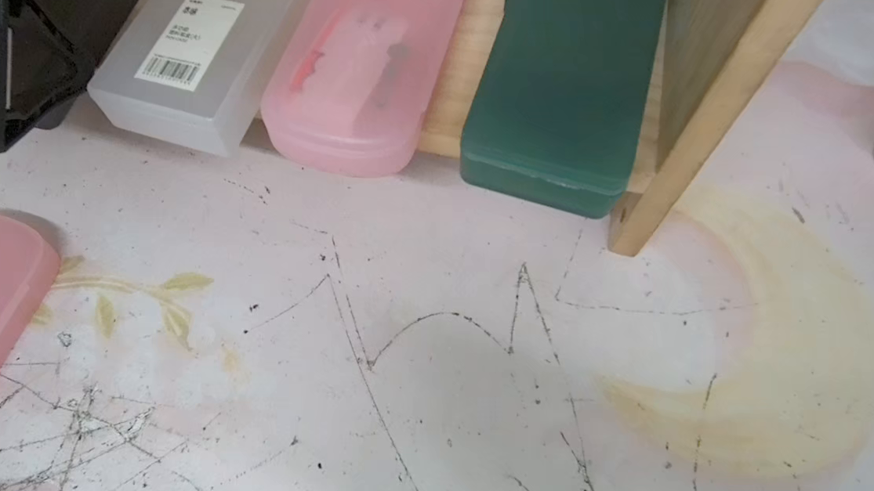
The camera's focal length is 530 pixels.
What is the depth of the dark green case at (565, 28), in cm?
22.8
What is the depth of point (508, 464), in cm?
24.8
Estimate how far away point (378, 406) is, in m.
0.263
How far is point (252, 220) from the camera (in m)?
0.317
